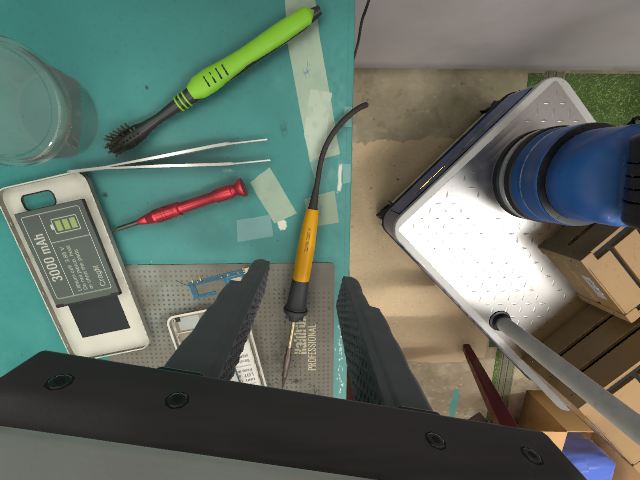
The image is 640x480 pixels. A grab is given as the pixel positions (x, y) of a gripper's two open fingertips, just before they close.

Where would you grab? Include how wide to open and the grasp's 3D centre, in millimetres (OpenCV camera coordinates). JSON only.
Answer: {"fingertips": [[196, 58], [228, 107]], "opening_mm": 38, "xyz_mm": [-78, -114, 212]}

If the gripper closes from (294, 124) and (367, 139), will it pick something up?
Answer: No

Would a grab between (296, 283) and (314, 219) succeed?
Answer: No

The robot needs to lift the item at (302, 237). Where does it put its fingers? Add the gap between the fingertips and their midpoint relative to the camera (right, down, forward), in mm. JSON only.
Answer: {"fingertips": [[283, 249], [325, 258]], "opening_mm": 36, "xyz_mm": [-13, 12, 243]}

